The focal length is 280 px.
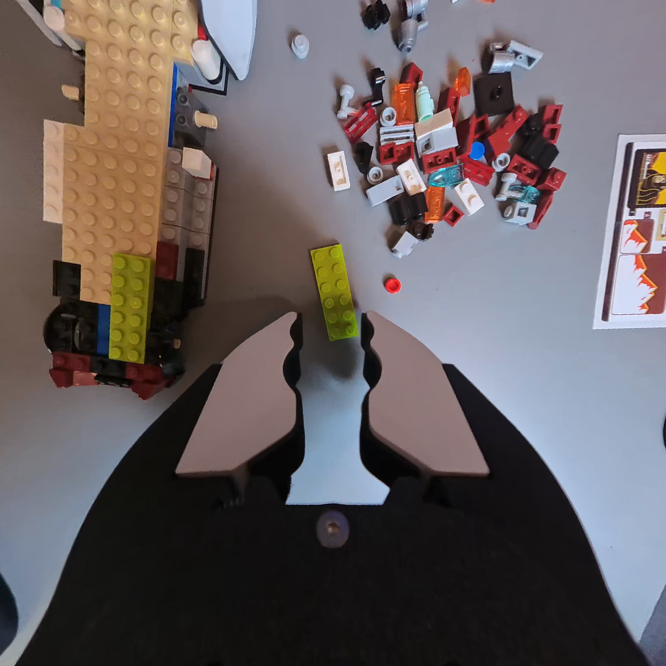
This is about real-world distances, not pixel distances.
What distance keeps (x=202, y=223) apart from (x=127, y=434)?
12.5 centimetres

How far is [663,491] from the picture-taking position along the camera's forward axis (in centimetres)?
17.5

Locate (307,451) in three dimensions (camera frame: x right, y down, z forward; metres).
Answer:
(-0.015, 0.070, 0.165)

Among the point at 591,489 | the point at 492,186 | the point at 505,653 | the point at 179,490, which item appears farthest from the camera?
the point at 591,489

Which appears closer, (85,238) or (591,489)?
(85,238)

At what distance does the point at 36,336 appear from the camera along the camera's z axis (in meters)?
0.15

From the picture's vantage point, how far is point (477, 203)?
13.8 centimetres

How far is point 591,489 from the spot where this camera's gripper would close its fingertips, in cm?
19.5

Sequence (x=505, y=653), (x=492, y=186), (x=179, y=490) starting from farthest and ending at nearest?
(x=492, y=186)
(x=179, y=490)
(x=505, y=653)

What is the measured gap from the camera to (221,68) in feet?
0.40

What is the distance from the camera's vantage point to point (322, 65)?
13.1cm

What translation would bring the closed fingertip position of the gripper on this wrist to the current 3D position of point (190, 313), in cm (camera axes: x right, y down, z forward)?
(-7.5, -0.2, 0.5)

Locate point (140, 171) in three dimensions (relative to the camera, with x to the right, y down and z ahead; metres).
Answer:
(-0.082, -0.068, 0.118)

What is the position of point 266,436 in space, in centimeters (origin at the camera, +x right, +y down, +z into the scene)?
(-1.7, 2.6, 7.0)

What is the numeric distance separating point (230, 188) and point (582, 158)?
6.99 inches

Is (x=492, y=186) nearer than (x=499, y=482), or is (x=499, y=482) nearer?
(x=499, y=482)

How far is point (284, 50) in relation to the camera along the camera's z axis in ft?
0.42

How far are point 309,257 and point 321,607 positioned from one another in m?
0.13

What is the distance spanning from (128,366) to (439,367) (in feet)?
0.44

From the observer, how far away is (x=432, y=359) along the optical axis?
9.6 cm

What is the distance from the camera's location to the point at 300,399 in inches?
3.19

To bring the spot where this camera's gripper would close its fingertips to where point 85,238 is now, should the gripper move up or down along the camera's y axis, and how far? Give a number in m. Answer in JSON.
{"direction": "up", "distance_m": 0.032}

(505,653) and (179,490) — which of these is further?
(179,490)

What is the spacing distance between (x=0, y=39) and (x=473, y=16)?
0.21 meters

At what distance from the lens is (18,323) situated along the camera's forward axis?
147 millimetres

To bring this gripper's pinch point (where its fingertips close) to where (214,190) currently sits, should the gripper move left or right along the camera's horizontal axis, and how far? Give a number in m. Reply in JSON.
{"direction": "left", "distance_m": 0.057}

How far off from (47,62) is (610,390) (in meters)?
0.33
